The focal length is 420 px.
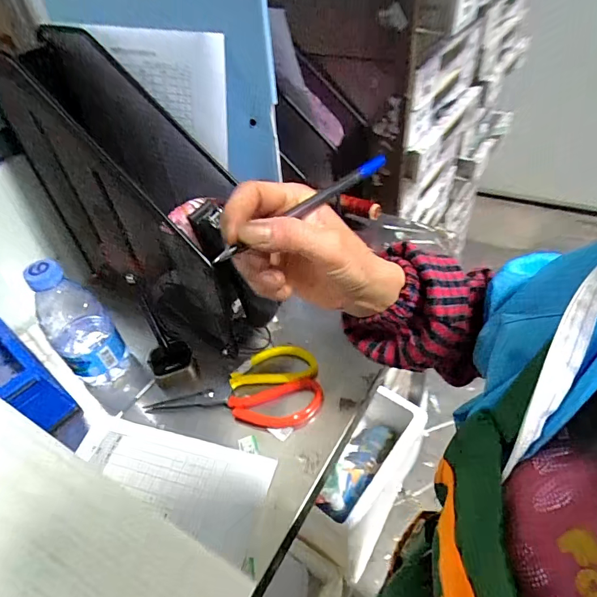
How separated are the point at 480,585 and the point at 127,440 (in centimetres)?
35.3

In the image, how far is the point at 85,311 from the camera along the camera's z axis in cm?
45.6

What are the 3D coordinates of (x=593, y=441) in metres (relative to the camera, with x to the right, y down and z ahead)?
(0.154, 0.075, 0.218)

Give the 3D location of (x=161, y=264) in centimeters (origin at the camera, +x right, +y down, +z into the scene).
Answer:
(-16.1, -4.0, 49.0)

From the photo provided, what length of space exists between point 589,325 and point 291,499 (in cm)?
29.0

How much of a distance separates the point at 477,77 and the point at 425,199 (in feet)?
1.101

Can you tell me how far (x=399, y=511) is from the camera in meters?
1.359

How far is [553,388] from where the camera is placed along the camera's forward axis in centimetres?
22.9

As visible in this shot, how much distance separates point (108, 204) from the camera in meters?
0.458

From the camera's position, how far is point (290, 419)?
0.438 meters

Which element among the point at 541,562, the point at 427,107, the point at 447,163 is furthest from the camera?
the point at 447,163

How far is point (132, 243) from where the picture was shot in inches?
19.03

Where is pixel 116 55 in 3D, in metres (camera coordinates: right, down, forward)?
(-0.191, -0.255, 0.438)

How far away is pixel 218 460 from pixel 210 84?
1.261 feet

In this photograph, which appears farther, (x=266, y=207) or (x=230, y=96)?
(x=230, y=96)

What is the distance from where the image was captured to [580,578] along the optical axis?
19.6 centimetres

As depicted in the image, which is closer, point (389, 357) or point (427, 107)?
point (389, 357)

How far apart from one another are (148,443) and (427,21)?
2.185ft

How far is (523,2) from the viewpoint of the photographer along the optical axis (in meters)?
1.103

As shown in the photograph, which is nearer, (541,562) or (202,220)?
(541,562)

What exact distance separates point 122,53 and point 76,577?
0.477m

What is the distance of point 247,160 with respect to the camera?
521 millimetres

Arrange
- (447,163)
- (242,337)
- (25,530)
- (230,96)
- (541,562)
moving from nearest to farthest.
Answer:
(541,562)
(25,530)
(230,96)
(242,337)
(447,163)
